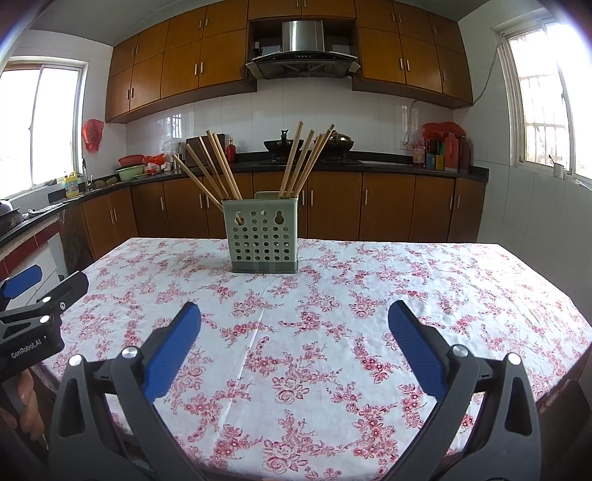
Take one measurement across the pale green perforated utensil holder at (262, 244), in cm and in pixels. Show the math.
True size ≈ 12.9 cm
Opposite edges: (226, 232), (297, 232)
Size in pixels = 297 - 226 = 71 px
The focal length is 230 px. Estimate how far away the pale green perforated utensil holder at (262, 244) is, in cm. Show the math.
Depth = focal length · true size / size in pixels = 230 · 12.9 / 71 = 41.8 cm
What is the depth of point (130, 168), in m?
1.775
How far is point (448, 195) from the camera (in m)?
1.473
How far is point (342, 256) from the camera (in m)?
0.498
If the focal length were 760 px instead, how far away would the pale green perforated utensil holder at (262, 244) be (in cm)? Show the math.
Depth = focal length · true size / size in pixels = 760 · 12.9 / 71 = 138.1 cm
